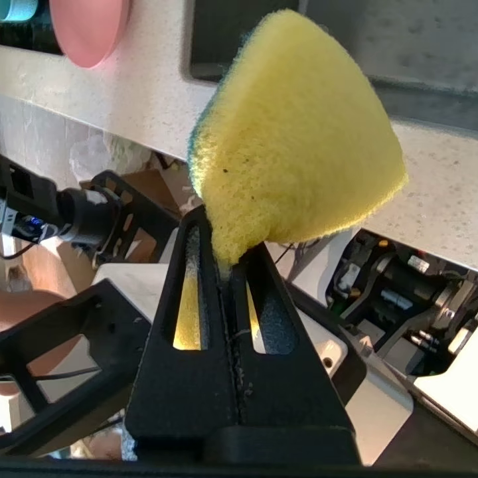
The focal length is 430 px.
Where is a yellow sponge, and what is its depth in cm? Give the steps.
Position in the image: (297, 166)
Edges: (188, 159), (378, 98)
Span in the image = sqrt((378 - 188)^2 + (159 - 98)^2) = 200 px
True span: about 5.4 cm
Depth = focal length * true span / span in the image = 430 * 5.4 / 200 = 11.6 cm
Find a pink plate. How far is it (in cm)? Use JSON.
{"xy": [90, 20], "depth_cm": 63.8}
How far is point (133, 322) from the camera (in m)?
0.332
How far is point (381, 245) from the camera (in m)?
1.097
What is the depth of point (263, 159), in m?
0.108
